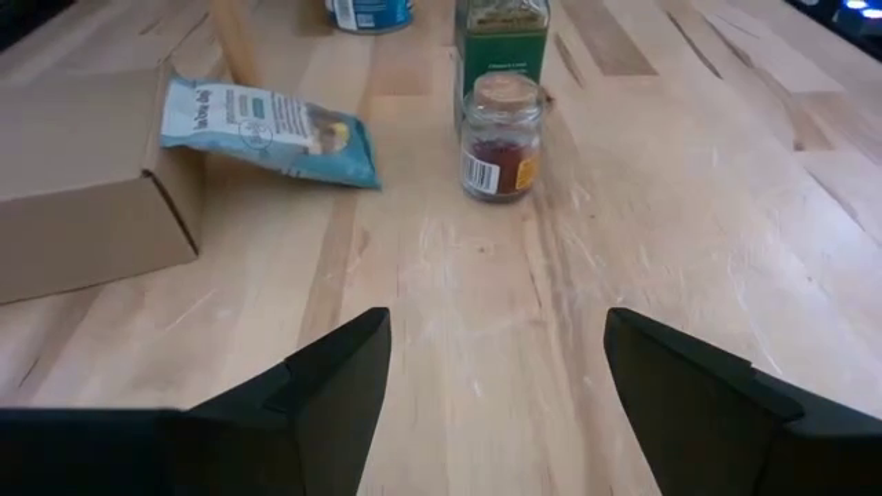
Query: Suppose two grippers wait at opposite side edges of the image. Which one, left or right, has the shorter reach to the packet @ x=245, y=123?
Result: left
Query: If a flashlight at the packet @ x=245, y=123 were aimed straight at the jar @ x=500, y=142, which way across the photo would its beam point, left or right?
Result: right
